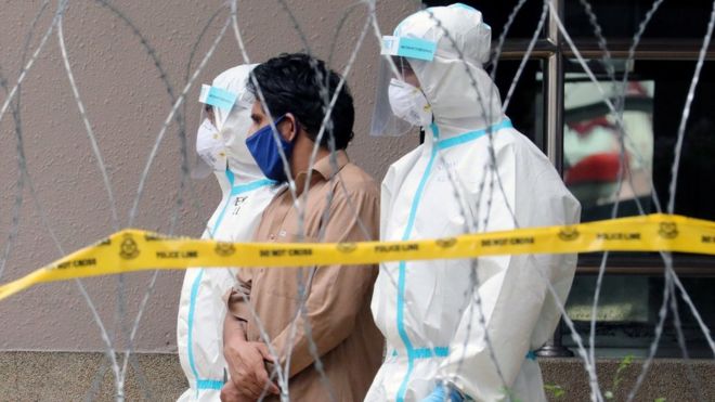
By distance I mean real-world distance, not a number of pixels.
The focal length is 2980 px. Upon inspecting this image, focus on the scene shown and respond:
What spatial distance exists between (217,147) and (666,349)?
2487 millimetres

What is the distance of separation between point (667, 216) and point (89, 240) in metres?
6.72

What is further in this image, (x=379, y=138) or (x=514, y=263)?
(x=379, y=138)

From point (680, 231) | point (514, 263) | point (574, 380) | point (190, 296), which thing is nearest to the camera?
point (680, 231)

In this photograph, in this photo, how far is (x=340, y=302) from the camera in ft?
25.6

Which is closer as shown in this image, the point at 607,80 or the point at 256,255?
the point at 256,255

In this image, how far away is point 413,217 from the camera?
7367mm

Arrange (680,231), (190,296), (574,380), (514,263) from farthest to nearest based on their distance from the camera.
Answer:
(574,380) → (190,296) → (514,263) → (680,231)

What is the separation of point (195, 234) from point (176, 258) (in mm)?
6269

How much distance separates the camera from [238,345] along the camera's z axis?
810cm

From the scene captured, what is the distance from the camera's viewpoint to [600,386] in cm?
1084

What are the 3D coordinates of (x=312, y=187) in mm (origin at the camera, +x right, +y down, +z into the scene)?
(-125, -36, 8320)

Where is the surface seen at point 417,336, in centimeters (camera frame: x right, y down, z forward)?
(14, 32, 712)

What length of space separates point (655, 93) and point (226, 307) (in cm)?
340

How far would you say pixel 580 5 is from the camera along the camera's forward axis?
451 inches

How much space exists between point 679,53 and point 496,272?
455cm

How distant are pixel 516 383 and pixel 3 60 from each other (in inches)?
201

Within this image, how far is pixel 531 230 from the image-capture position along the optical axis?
5.42 m

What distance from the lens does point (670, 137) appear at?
11.6 m

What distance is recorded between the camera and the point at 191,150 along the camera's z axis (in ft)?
38.1

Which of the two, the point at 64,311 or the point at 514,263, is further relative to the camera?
the point at 64,311

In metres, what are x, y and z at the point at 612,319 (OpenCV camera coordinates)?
(1.00, 0.46, 11.74)

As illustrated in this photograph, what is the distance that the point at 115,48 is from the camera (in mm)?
11820
